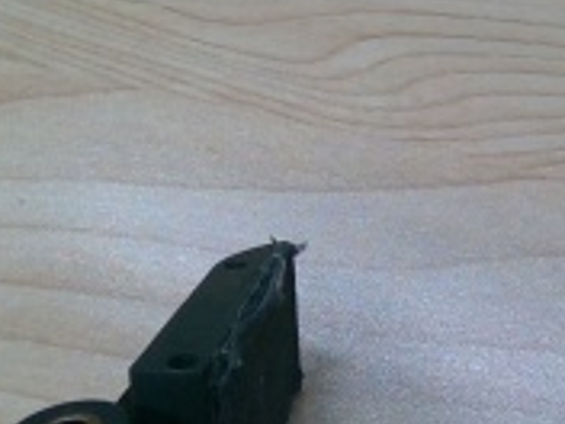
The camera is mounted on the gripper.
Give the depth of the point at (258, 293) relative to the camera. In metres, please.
0.082 metres
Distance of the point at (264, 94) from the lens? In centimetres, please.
14.0 centimetres
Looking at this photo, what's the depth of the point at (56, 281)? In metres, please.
0.124 metres
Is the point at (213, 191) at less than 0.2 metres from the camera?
yes
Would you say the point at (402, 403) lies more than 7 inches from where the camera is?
no
